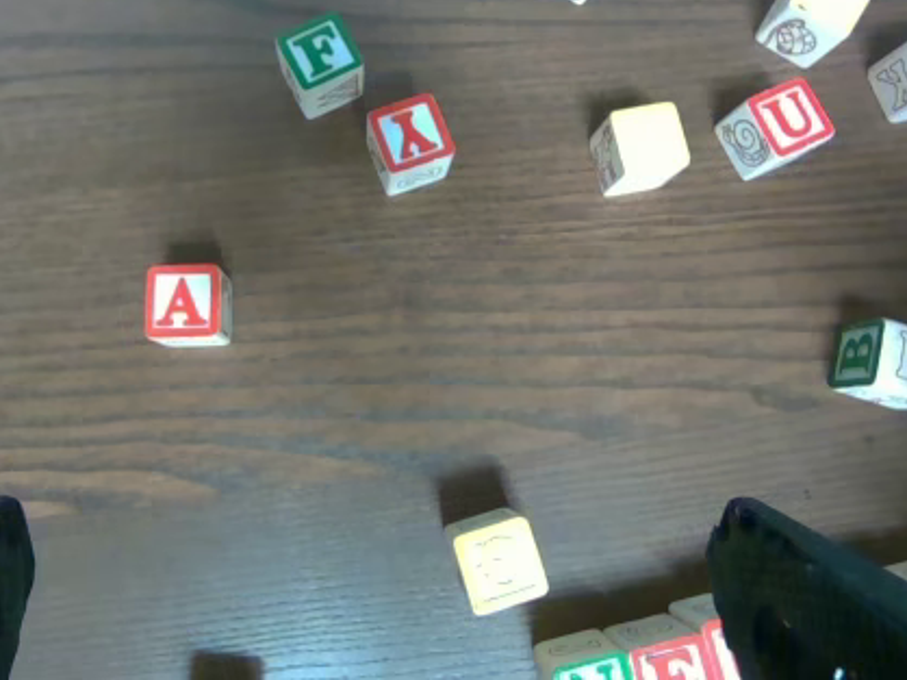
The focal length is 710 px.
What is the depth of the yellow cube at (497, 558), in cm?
25.7
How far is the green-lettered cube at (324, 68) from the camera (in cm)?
31.4
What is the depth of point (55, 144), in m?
0.334
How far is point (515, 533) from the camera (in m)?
0.273
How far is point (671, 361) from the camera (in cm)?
31.7
